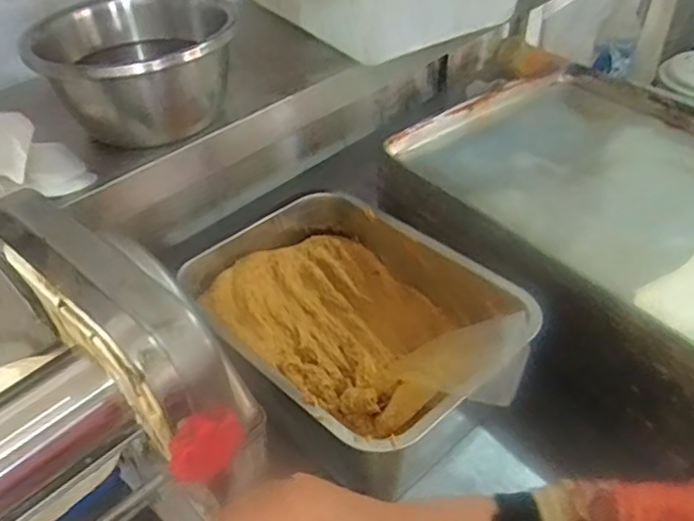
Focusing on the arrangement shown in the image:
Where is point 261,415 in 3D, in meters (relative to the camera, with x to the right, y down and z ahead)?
(-0.059, 0.107, 0.417)

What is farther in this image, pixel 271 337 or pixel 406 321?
pixel 406 321

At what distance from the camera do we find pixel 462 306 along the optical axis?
2.323 feet

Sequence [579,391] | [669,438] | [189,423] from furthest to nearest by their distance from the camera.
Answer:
[579,391], [669,438], [189,423]

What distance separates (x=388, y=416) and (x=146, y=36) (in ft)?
1.44

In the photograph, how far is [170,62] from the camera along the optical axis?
1.908 feet

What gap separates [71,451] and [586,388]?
0.52m

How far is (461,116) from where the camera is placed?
0.94 metres

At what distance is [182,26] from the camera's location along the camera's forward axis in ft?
2.08

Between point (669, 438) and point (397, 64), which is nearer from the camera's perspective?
point (669, 438)

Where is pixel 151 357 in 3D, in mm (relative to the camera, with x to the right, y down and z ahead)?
(-105, 52, 327)

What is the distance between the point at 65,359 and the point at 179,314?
0.292ft

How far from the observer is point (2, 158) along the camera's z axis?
20.60 inches

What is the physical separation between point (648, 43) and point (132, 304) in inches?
82.55

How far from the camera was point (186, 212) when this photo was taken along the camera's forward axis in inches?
41.52

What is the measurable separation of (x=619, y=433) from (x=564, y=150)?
433 mm

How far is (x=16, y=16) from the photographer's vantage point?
722 mm

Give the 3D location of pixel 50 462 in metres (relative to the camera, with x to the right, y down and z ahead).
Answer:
(-0.178, 0.121, 0.357)

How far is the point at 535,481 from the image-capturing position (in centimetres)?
64.9

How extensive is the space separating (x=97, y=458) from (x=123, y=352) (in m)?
0.10

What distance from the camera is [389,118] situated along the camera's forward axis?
50.78 inches

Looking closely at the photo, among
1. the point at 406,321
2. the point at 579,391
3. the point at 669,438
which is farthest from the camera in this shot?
the point at 406,321
